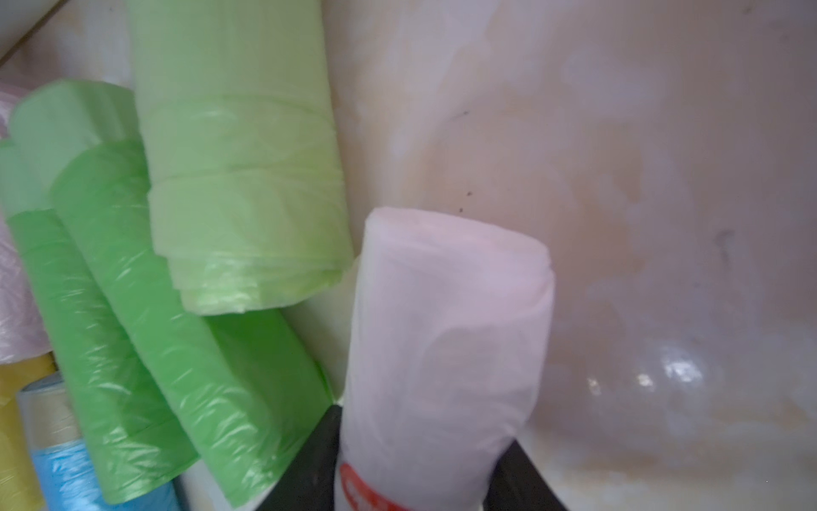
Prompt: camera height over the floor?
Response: around 9.8 centimetres

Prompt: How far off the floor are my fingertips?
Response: around 1.6 centimetres

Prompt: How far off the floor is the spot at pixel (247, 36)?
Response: around 3.7 centimetres

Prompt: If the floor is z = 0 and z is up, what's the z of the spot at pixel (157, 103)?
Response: around 4.6 centimetres

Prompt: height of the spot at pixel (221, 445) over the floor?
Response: around 4.1 centimetres

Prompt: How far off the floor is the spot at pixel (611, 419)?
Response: around 0.0 centimetres

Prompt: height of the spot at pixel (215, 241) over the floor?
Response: around 4.7 centimetres

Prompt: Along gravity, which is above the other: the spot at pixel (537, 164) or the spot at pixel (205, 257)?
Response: the spot at pixel (205, 257)

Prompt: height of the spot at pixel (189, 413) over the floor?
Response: around 4.1 centimetres

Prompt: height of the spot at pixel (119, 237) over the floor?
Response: around 3.9 centimetres

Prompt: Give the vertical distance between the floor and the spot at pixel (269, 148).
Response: around 3.6 centimetres

